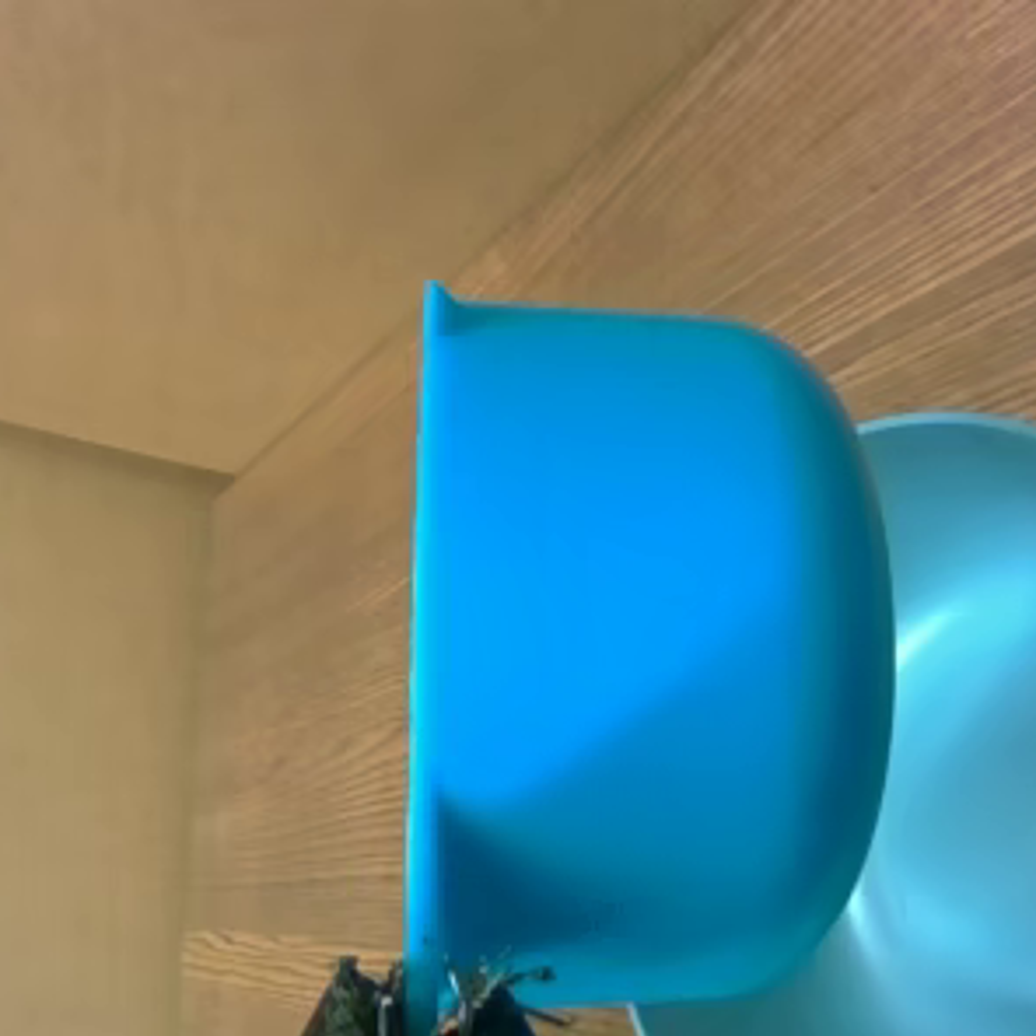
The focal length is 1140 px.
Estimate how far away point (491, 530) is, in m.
0.10
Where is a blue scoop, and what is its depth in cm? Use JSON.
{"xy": [649, 582], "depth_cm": 9.8}
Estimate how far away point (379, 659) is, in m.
0.65
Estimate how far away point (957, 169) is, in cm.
34.7
